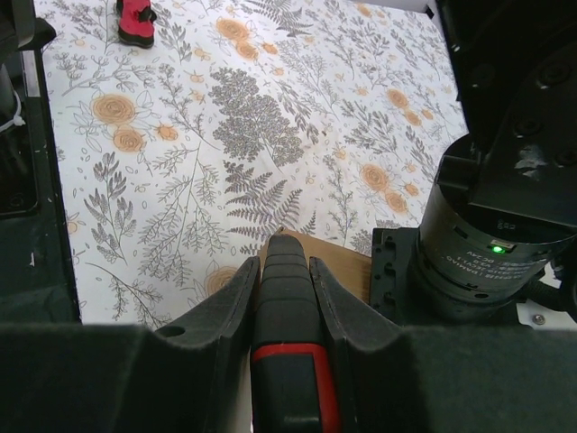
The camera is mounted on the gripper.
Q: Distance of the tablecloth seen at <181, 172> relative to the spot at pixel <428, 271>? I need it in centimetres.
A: 25.3
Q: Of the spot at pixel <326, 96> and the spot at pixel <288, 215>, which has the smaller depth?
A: spot at pixel <288, 215>
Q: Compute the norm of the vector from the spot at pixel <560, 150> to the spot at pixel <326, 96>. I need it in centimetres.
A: 42.6
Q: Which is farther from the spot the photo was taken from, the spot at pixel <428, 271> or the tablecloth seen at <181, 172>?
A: tablecloth seen at <181, 172>
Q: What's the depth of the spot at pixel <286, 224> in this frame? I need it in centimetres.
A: 36.3
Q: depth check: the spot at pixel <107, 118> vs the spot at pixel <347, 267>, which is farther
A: spot at pixel <107, 118>
